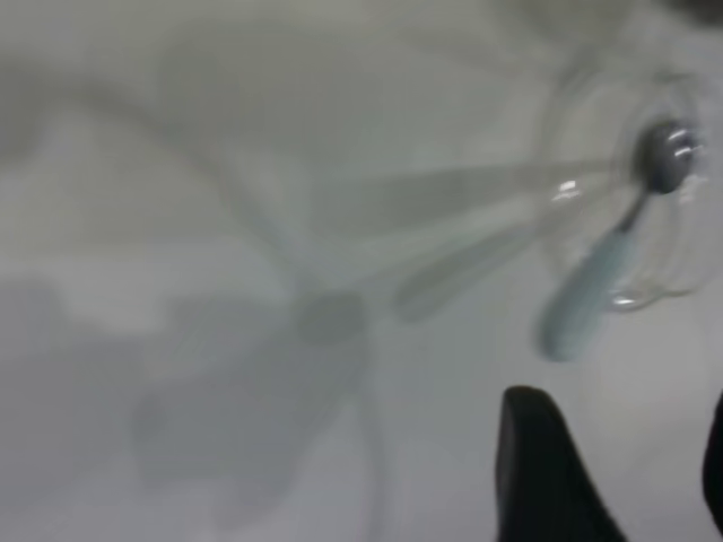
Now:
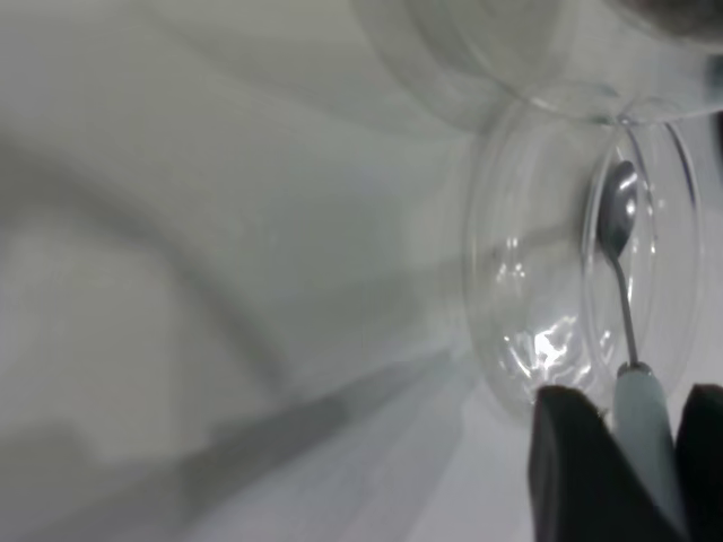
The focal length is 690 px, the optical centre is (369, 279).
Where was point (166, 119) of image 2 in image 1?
[370, 81]
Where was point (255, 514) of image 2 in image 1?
[400, 314]
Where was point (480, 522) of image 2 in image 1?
[546, 367]
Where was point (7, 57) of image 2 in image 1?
[300, 47]
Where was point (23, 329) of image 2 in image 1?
[297, 186]
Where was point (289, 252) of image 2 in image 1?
[431, 164]
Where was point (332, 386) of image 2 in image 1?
[450, 251]
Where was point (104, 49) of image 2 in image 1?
[343, 42]
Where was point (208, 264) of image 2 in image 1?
[385, 165]
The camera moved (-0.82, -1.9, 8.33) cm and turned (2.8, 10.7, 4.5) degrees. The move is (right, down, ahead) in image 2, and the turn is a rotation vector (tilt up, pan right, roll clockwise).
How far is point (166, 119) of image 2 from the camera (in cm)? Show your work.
Same point in image 1: (370, 81)
Lens distortion: small
Corrected for the turn = (370, 81) rotated by (-2.8, -10.7, -4.5) degrees = (226, 119)
Disparity in x = 226 − 166 = 60 px
Pixels from centre = 226 − 369 = -143 px
Depth = (focal length × move right − pixels from centre × move ahead) / disparity = (690 × (-0.82) − (-143) × 8.33) / 60 = (-565.8 − (-1191.19)) / 60 = 625.39 / 60 = 10.4 cm
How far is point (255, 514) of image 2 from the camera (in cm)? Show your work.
Same point in image 1: (400, 314)
Lens distortion: small
Corrected for the turn = (400, 314) rotated by (-2.8, -10.7, -4.5) degrees = (274, 351)
Disparity in y = 351 − 514 = -163 px
Pixels from centre = 351 − 279 = 72 px
Depth = (focal length × move down − pixels from centre × move ahead) / disparity = (690 × (-1.9) − 72 × 8.33) / (-163) = (-1311 − 599.76) / (-163) = -1910.76 / (-163) = 11.7 cm
